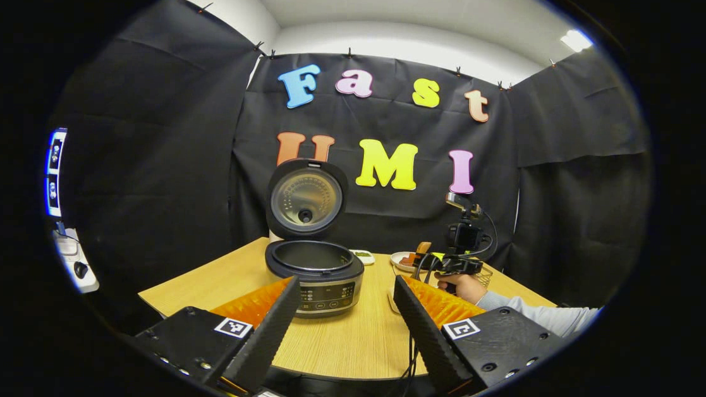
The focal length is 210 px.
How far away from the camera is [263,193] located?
107.1cm

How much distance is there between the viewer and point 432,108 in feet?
3.71

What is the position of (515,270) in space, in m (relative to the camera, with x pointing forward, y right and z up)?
(0.981, 1.126, -0.591)

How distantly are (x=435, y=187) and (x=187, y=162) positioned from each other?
4.676 ft

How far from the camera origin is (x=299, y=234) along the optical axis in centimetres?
56.9

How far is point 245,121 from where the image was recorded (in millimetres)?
1025

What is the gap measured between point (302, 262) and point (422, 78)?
1418 millimetres

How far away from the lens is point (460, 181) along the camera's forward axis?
1139mm

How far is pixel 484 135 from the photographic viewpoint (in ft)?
3.64

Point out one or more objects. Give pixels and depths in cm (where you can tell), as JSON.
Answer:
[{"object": "rice cooker", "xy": [315, 273], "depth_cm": 40.3}, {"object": "wooden table", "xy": [344, 348]}]

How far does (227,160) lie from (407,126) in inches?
44.17

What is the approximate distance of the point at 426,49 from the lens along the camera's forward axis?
1.10 meters

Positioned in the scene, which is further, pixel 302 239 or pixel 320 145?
pixel 320 145

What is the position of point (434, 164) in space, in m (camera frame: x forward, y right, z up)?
(1.171, 0.509, 0.241)

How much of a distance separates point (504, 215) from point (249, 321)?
1.48 metres

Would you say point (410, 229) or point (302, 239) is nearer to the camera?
point (302, 239)

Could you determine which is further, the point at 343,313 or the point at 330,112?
the point at 330,112

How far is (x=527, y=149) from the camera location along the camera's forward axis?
0.96 m
